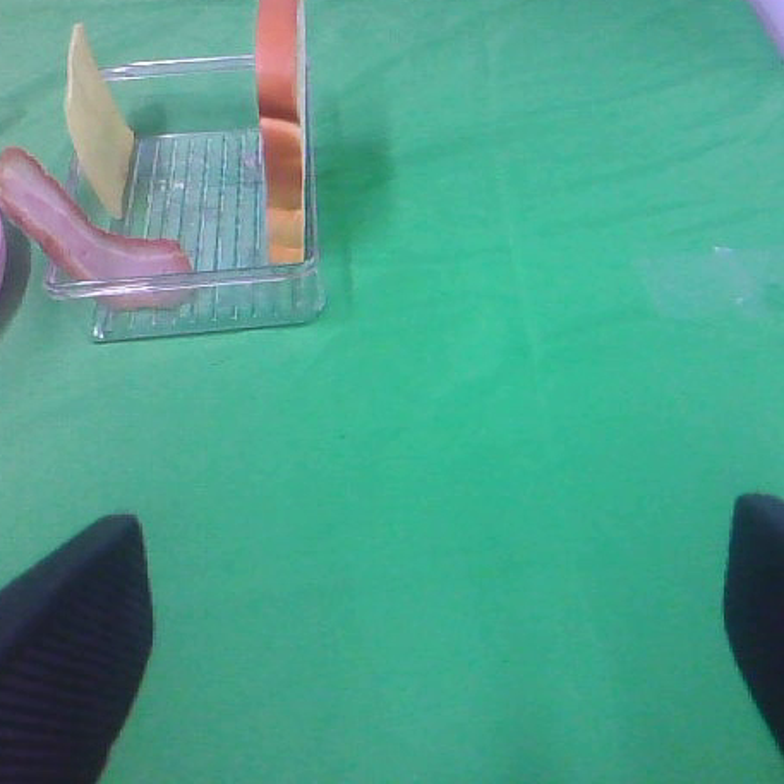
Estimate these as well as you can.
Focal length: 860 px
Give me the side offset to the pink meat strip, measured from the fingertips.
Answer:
left by 7.2 inches
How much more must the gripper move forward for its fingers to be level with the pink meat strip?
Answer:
approx. 12.4 inches
